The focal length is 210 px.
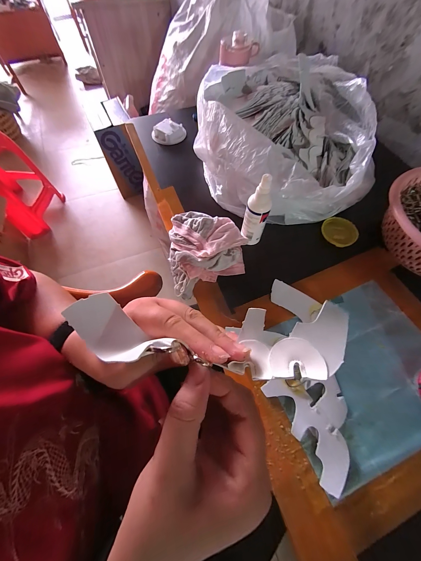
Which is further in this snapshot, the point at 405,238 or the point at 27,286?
the point at 405,238

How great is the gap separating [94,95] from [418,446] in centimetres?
304.8

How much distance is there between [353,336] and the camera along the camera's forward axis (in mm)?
323

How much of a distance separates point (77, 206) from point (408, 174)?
1.571m

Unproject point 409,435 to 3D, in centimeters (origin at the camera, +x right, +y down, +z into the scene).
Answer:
(24.2, 18.9, 26.0)

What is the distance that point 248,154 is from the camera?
37.9cm

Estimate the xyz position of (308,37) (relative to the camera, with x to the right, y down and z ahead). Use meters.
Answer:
(0.281, -0.697, 0.613)

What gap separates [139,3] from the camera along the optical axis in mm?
1132

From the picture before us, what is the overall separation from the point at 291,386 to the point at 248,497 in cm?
18.7

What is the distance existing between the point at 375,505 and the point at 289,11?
45.64 inches

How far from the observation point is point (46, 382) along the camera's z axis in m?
0.193

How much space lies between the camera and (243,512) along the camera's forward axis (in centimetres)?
11.6

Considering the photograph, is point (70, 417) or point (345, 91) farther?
point (345, 91)

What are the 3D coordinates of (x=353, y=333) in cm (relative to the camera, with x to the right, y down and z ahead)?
(21.8, 8.1, 32.5)

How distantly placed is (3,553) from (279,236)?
17.95 inches

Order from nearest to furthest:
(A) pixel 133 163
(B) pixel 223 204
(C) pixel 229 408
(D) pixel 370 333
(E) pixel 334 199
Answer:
(C) pixel 229 408 → (D) pixel 370 333 → (E) pixel 334 199 → (B) pixel 223 204 → (A) pixel 133 163

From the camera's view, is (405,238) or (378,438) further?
(405,238)

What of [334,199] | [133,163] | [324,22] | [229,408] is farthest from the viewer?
[133,163]

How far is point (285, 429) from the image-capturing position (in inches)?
10.58

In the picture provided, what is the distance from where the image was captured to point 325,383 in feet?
0.939

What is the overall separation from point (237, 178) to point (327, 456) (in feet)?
1.427

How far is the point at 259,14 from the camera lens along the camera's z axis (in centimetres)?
51.1

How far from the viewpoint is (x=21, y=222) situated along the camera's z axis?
1.149 metres
